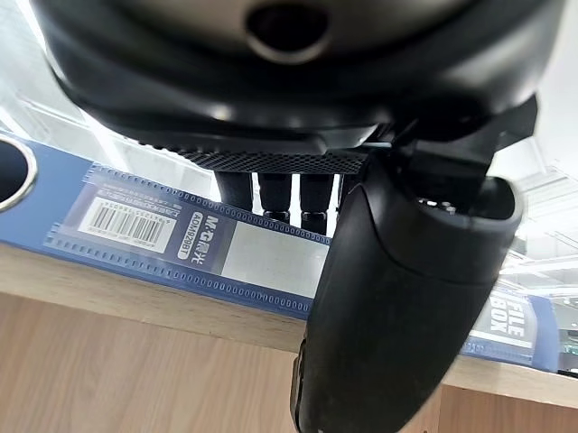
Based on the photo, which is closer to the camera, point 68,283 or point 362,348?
point 362,348

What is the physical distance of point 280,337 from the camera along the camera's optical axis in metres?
0.116

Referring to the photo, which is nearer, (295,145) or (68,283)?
(295,145)

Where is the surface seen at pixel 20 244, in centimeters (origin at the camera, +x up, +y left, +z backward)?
(-0.6, 9.8, -9.5)

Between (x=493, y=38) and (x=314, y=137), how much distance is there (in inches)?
1.31

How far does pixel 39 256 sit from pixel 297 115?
0.366ft

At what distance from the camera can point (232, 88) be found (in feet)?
0.166

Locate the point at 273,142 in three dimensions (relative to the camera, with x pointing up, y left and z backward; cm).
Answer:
(1.9, 0.7, -6.2)

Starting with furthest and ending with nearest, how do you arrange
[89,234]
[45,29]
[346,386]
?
1. [89,234]
2. [346,386]
3. [45,29]

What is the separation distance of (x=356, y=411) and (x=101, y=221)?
107 millimetres

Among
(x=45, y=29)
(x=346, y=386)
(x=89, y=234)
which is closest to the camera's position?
(x=45, y=29)

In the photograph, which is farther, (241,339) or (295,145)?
(241,339)

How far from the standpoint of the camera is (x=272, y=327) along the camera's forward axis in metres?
0.115

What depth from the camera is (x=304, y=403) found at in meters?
0.083

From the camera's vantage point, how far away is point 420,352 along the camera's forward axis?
61 mm

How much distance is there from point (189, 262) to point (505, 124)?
0.347 ft

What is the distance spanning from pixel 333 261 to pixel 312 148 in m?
0.028

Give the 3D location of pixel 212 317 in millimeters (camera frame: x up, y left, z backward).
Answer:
(-37, 36, -112)

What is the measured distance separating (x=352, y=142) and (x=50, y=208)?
0.362 ft

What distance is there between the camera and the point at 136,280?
0.106 metres

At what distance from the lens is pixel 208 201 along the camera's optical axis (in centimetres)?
11.6

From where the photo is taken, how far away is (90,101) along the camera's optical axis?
0.054m

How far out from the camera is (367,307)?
0.198 feet
